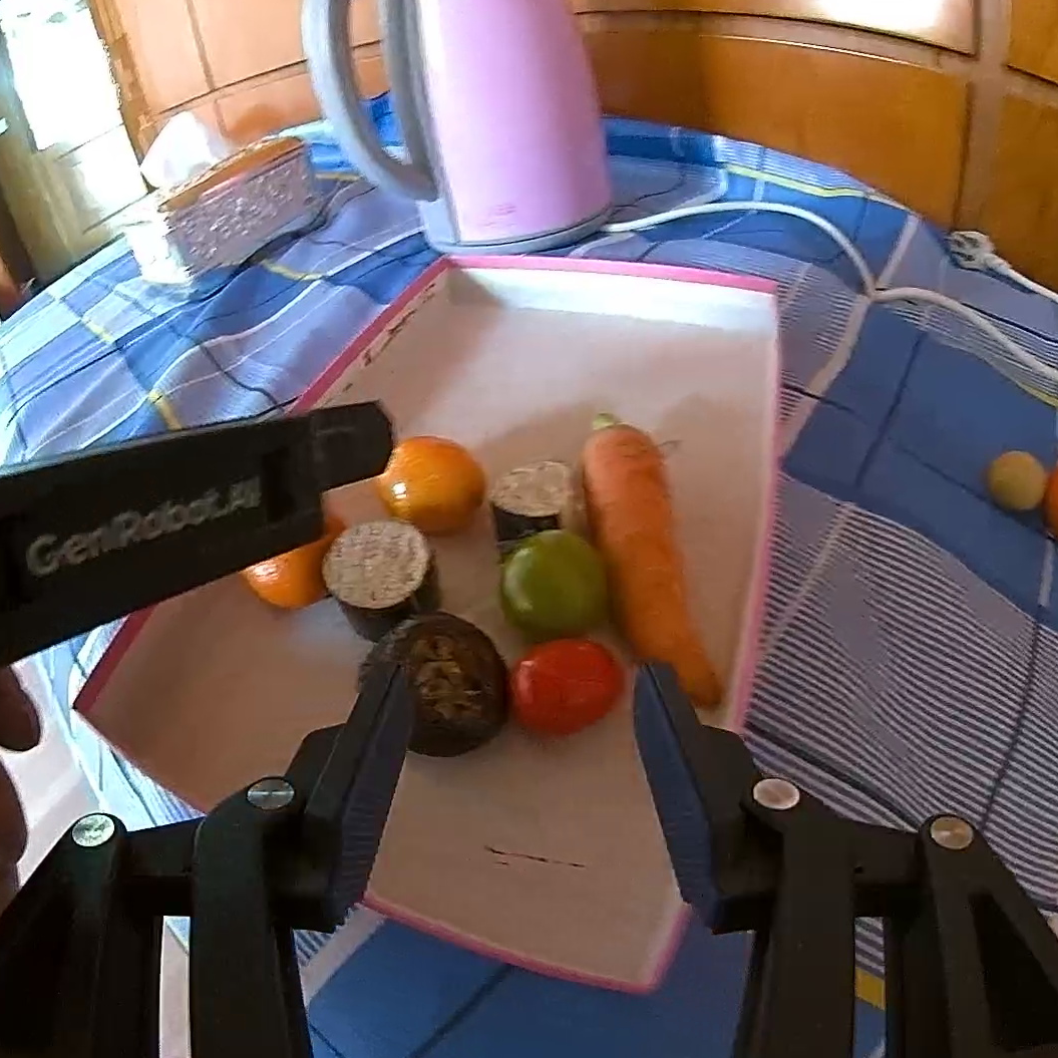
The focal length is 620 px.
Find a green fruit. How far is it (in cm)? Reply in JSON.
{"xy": [553, 582], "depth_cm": 17.0}
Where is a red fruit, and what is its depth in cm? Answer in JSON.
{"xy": [569, 684], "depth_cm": 15.4}
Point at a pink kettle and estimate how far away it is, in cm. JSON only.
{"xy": [493, 82], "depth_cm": 30.3}
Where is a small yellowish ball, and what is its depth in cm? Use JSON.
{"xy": [1018, 479], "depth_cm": 19.4}
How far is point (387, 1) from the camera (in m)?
0.269
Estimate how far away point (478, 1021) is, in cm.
11.4
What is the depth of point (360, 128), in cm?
29.8
